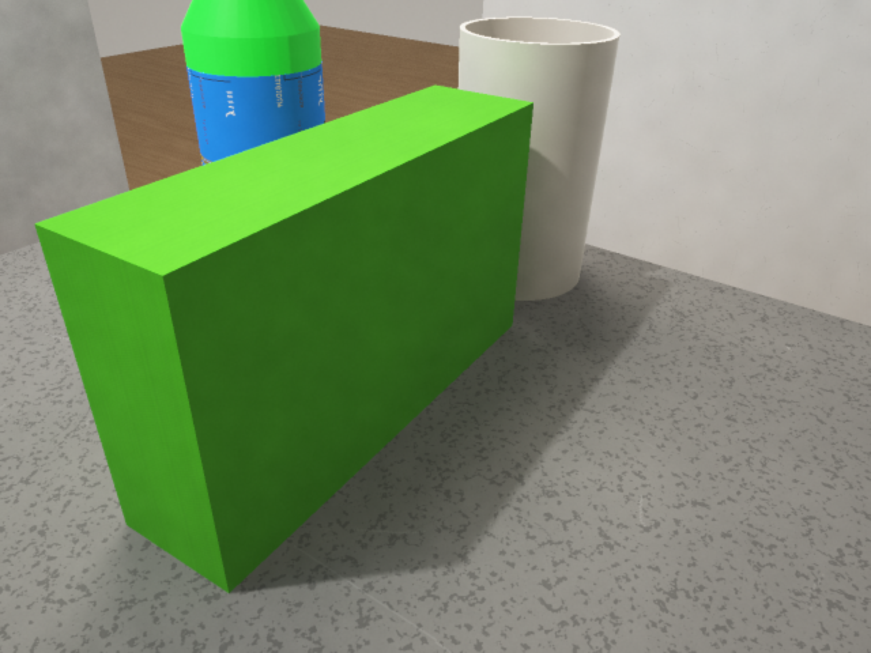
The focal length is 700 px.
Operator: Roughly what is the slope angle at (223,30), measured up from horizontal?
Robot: 60 degrees
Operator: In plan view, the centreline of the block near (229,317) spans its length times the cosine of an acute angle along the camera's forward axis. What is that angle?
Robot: 32 degrees
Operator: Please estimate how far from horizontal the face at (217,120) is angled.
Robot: 90 degrees
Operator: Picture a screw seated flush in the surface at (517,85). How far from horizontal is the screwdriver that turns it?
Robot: 1 degree
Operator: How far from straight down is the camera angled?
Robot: 58 degrees
